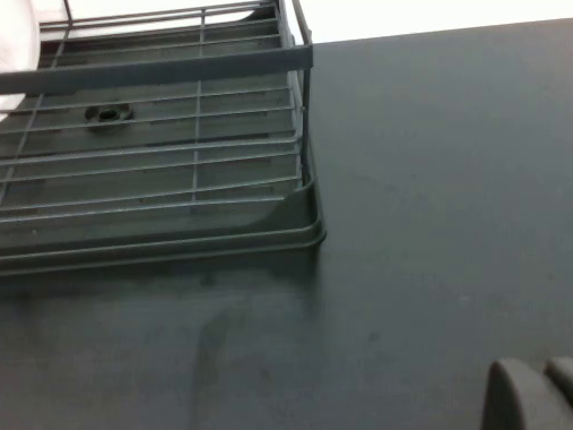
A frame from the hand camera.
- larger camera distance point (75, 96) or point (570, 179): Point (75, 96).
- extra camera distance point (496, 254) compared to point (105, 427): 7.9 cm.
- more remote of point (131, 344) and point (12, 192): Point (12, 192).
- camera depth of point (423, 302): 38.4 cm.
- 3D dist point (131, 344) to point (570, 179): 30.0 cm.
